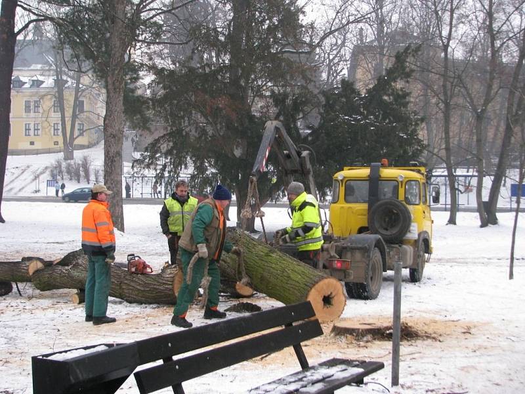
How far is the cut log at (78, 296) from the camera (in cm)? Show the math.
Opposite edges: (78, 288), (78, 304)
Actual span ≈ 23.1 cm
Span in pixels = 304 − 288 = 16 px
Focal length ≈ 680 px
Depth = focal length × actual span ÷ span in pixels = 680 × 23.1 ÷ 16 = 981.8 cm
